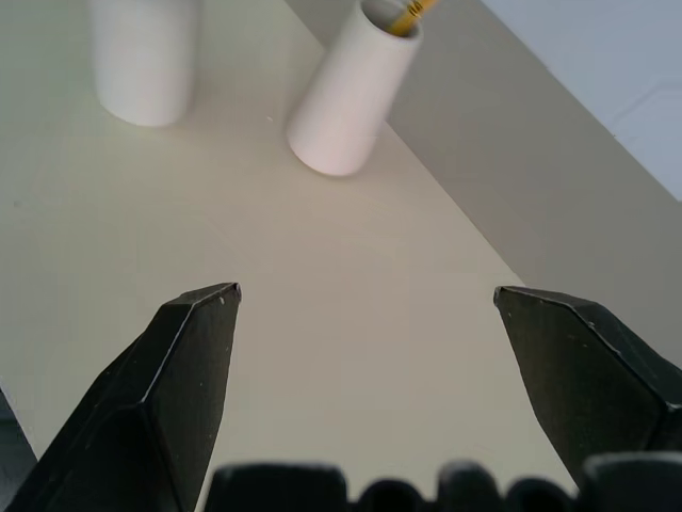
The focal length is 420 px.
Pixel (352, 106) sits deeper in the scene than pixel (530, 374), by 28 cm.
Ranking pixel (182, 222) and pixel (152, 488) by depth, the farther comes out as pixel (182, 222).
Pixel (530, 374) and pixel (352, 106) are 32 cm apart.
